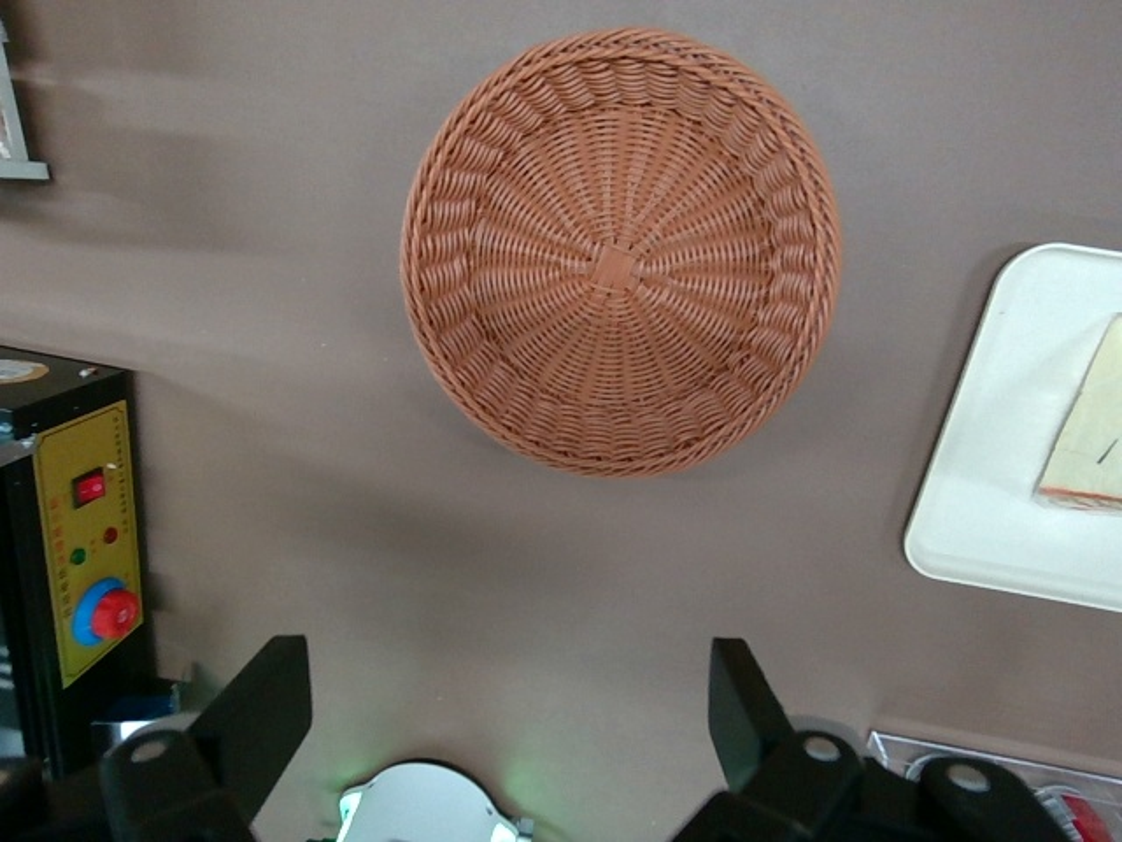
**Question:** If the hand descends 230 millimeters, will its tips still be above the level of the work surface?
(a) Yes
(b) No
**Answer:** (a) Yes

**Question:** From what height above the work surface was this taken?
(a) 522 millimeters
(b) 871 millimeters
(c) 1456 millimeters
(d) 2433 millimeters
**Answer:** (a) 522 millimeters

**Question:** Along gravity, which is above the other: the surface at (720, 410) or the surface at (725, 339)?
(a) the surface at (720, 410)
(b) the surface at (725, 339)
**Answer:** (a) the surface at (720, 410)

